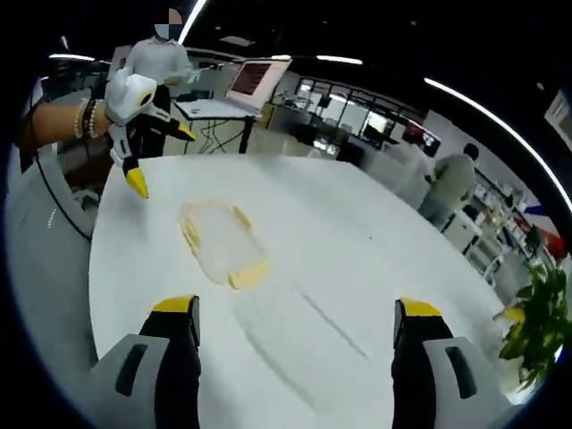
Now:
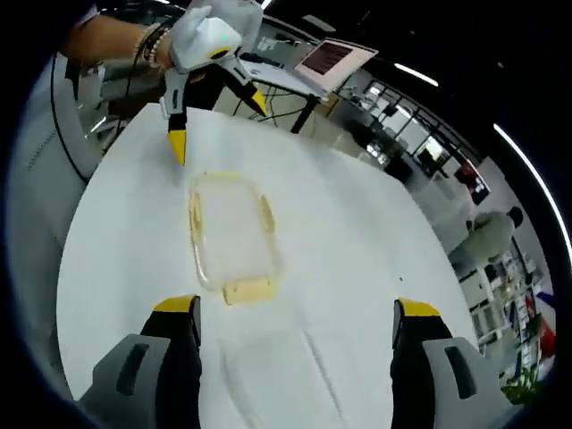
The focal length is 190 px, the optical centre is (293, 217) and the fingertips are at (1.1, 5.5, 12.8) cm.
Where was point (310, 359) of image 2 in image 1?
[316, 315]
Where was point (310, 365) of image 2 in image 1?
[317, 319]
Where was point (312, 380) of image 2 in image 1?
[324, 331]
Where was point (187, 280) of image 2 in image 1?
[197, 280]
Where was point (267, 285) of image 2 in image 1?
[261, 270]
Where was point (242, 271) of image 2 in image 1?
[238, 265]
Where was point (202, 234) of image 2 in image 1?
[199, 246]
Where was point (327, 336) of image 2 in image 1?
[323, 295]
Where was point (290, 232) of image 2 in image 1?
[265, 229]
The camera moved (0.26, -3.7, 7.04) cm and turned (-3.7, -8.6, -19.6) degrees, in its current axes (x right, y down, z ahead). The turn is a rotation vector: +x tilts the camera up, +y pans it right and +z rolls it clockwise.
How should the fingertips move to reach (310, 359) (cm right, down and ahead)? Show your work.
Same point in image 1: (316, 315)
Lens distortion: too large to triangulate
Estimated depth ≈ 17.8 cm
Right of the camera ≈ 2.0 cm
Down from the camera ≈ 16.9 cm
Offset = (right, down, depth) - fingertips = (2.0, 16.9, 17.8) - (1.1, 5.5, 12.8) = (0.9, 11.4, 5.0) cm
If I closed now, would that point be between the fingertips? no
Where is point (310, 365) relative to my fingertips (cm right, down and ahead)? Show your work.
Same point in image 1: (317, 319)
Lens distortion: too large to triangulate
Estimated depth ≈ 17.3 cm
Right of the camera ≈ 2.0 cm
Down from the camera ≈ 17.4 cm
Offset = (right, down, depth) - fingertips = (2.0, 17.4, 17.3) - (1.1, 5.5, 12.8) = (0.9, 11.9, 4.5) cm
If I closed now, would that point be between the fingertips? no
